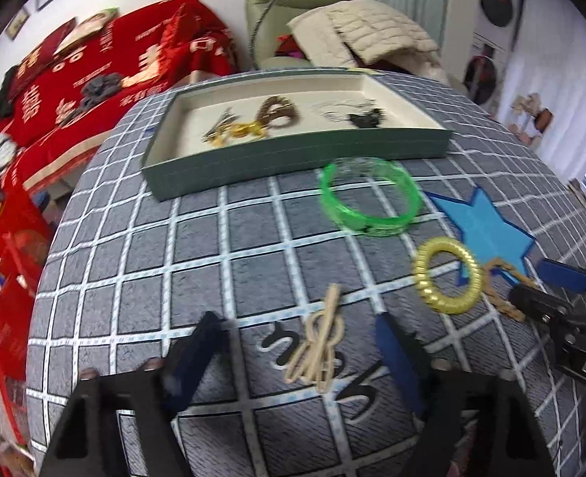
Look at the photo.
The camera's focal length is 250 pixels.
Seen from the camera, of the spot at column 165, row 184 and the spot at column 432, row 170 the further one is the spot at column 432, row 170.
The estimated depth of the spot at column 258, row 370 from the camera is eleven centimetres.
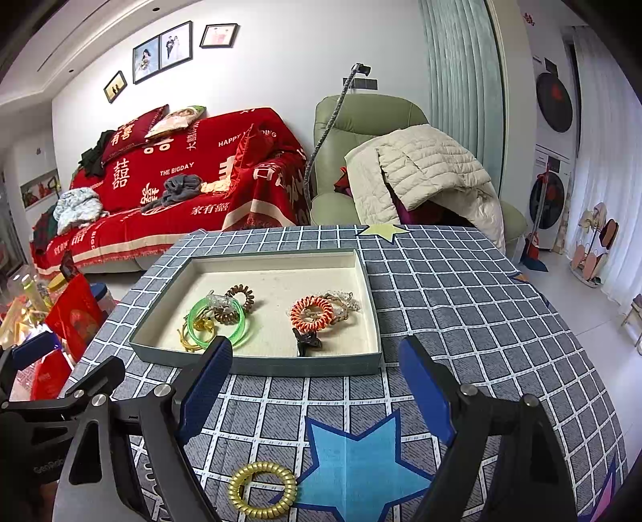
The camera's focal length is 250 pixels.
Seen from the camera, of the spot at column 501, row 375 and the spot at column 131, row 206 the further one is the spot at column 131, row 206.
The estimated depth of the spot at column 370, row 97 from the camera is one hundred fifteen centimetres.
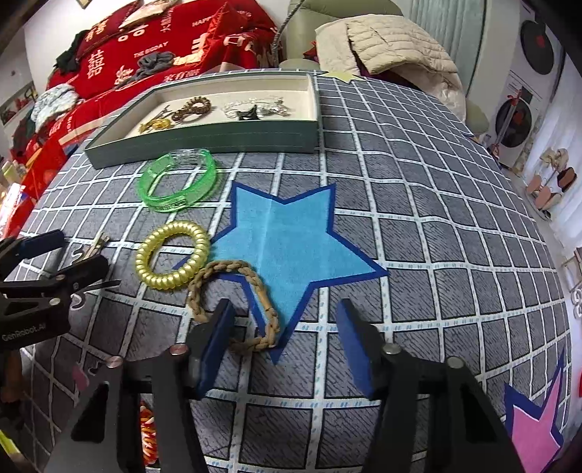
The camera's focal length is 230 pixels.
Seen from the camera, of the spot at column 91, row 277 and the spot at column 419, row 230 the further one is the spot at column 419, row 230.
The estimated depth of the spot at column 228, row 105 from the camera is twenty-nine centimetres.
